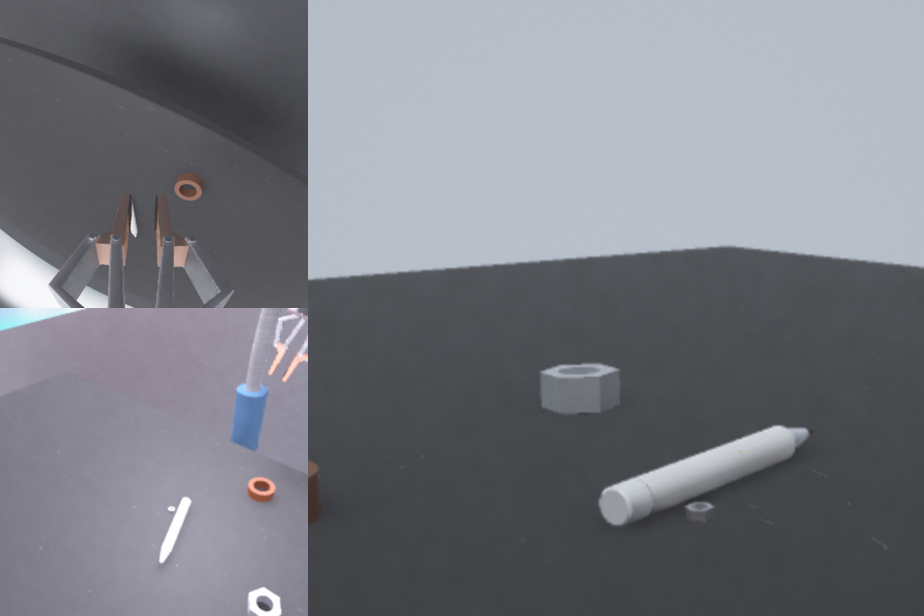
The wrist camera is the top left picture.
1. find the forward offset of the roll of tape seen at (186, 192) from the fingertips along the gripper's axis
18.4 centimeters
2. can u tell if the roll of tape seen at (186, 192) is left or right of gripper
right
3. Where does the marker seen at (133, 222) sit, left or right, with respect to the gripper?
left
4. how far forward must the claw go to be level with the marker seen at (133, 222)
24.0 centimeters
